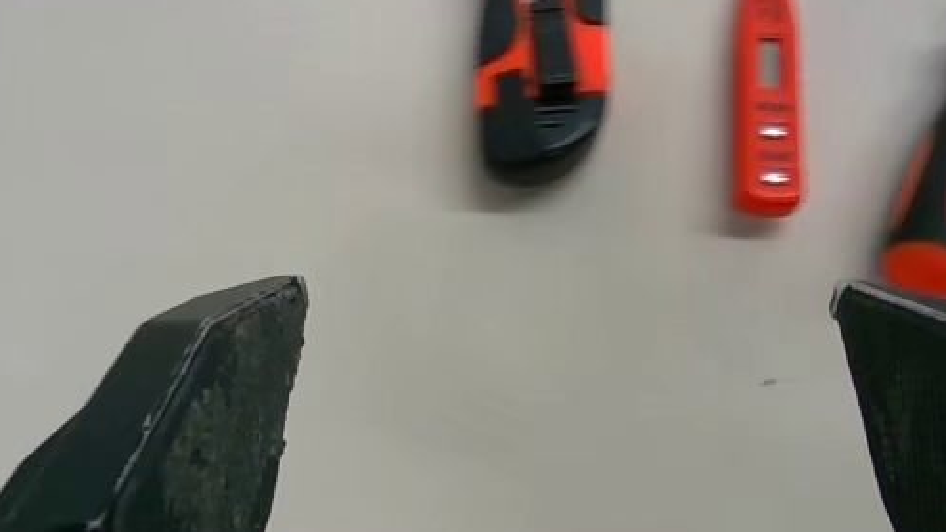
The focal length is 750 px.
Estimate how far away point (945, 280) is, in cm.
19.2
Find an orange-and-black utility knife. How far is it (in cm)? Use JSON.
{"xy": [540, 67], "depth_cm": 21.2}
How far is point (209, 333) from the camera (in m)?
0.071
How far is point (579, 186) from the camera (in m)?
0.206
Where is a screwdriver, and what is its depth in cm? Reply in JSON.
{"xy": [770, 180], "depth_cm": 20.1}
